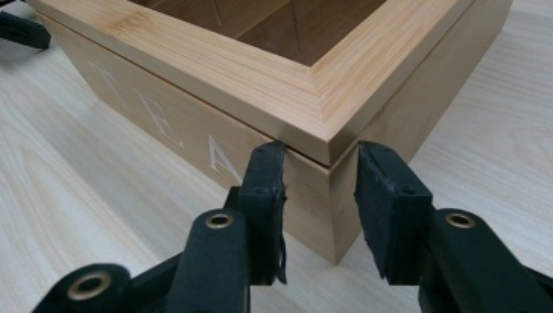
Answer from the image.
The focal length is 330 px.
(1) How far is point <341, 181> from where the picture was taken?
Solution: 93 mm
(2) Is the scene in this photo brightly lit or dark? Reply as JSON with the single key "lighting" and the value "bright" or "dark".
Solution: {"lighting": "bright"}
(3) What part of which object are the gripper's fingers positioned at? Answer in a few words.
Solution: A corner of the wooden box
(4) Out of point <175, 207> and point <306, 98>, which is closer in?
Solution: point <306, 98>
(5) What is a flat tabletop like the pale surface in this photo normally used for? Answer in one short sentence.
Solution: It is used for putting things on while working or eating.
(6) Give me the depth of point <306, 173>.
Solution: 92 mm
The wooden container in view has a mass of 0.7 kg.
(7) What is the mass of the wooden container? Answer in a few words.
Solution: 0.7 kg
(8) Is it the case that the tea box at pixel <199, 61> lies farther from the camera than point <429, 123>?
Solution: no
